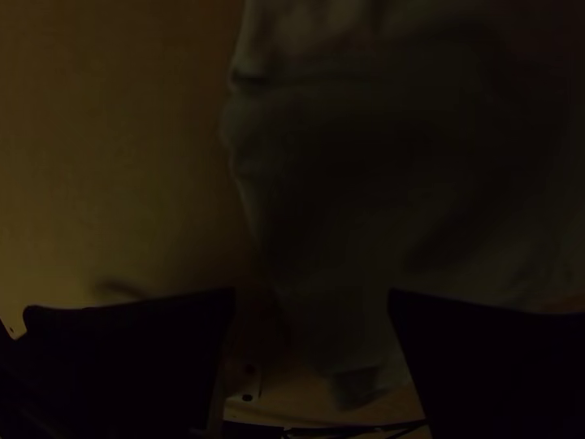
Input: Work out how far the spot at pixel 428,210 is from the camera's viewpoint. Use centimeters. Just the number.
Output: 12.0
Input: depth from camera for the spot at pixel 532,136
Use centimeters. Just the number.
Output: 10.2
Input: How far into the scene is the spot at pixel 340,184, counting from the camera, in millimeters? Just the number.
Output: 115
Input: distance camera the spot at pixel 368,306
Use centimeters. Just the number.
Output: 14.3
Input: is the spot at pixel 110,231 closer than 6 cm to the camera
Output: No.
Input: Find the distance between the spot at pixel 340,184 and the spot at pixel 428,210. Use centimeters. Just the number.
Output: 4.5
